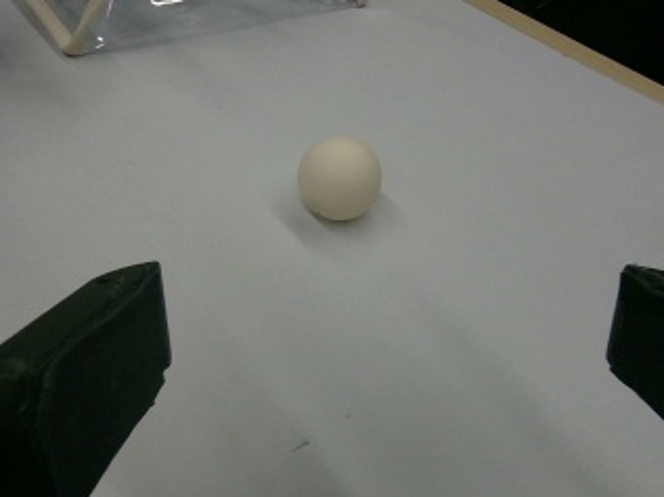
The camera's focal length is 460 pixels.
The true width of the ball is 4 cm.
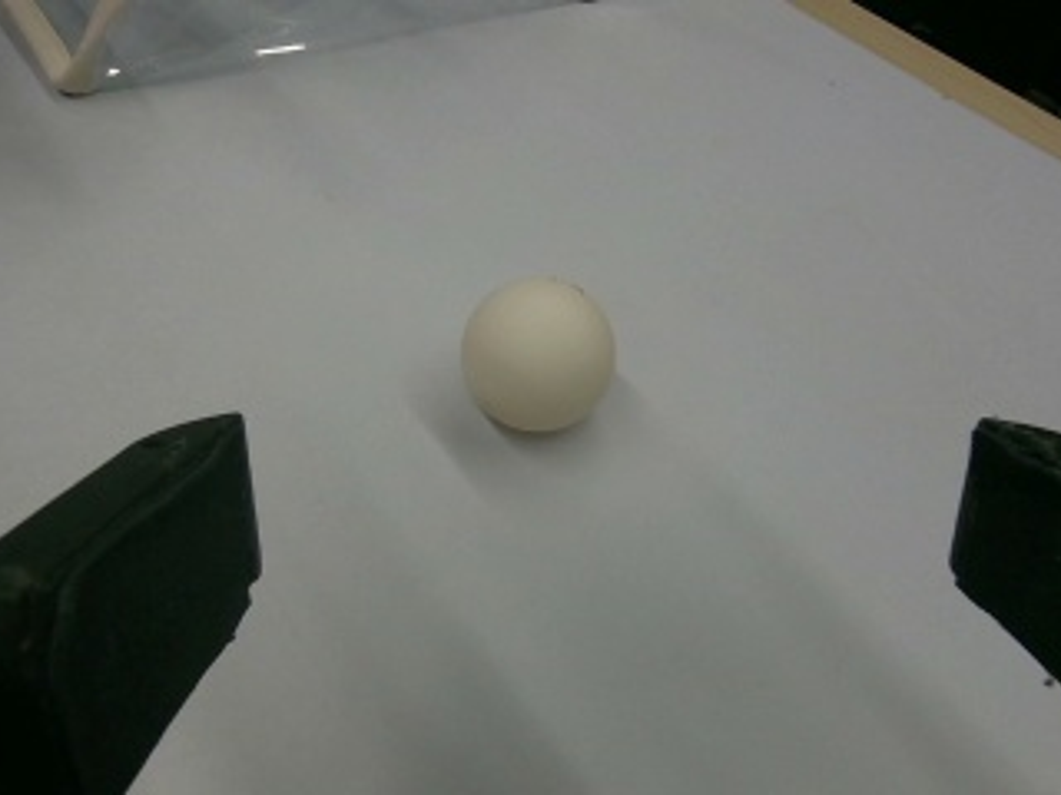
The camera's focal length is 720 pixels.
The true width of the white ball is 4 cm.
